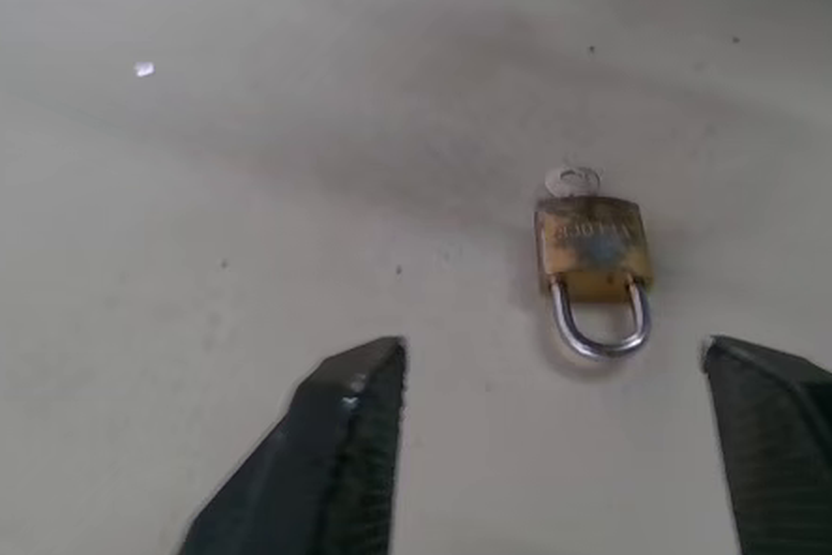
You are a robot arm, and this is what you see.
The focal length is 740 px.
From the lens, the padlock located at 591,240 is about 16.0 cm away.
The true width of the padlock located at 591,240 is 2.4 cm.
